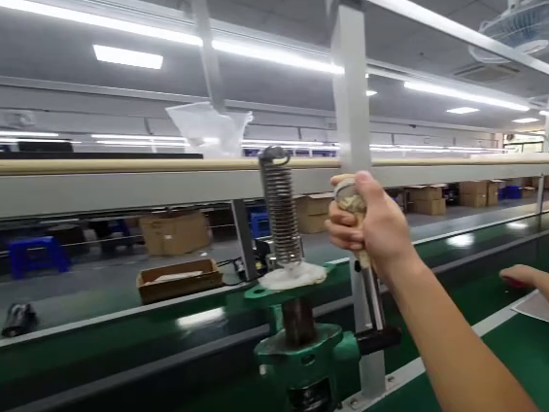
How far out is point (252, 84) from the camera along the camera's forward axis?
1.317m

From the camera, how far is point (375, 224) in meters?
0.265

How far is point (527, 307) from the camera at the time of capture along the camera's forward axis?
57.6cm

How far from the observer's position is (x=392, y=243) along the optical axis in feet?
0.852

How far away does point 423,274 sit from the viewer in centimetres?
25.0

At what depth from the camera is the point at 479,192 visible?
5.751 metres

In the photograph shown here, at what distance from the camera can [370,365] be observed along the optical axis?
45.5 cm

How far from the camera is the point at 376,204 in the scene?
0.890 feet

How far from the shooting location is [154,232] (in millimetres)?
4975
